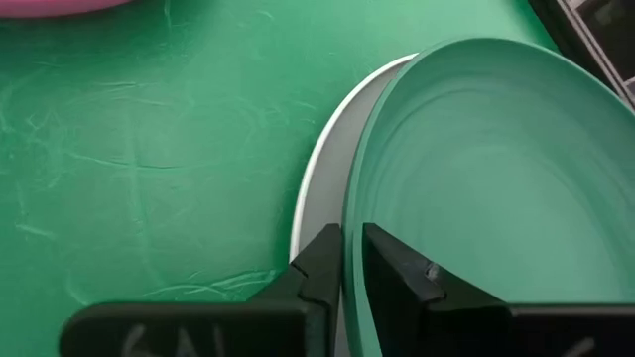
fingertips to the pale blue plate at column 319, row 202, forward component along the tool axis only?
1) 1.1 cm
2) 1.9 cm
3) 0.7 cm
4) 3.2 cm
4) 3.2 cm
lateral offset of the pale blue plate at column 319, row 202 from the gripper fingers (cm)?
left: 1.0 cm
